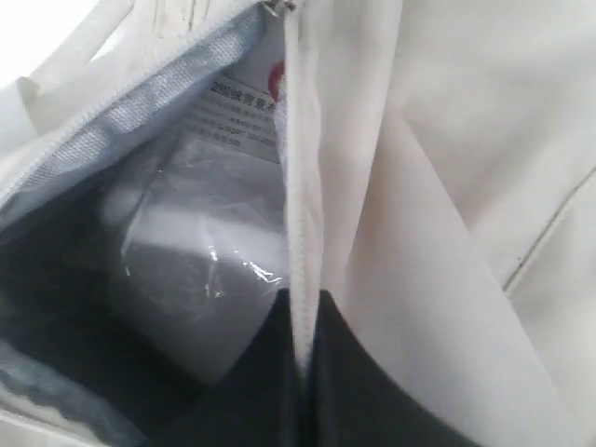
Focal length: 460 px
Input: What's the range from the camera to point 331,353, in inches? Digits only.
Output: 3.4
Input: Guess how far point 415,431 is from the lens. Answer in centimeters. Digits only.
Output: 6.2
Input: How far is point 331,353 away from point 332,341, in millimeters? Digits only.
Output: 4
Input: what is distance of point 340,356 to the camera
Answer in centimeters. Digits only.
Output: 8.4
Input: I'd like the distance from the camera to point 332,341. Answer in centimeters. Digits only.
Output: 9.0
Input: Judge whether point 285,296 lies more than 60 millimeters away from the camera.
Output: yes
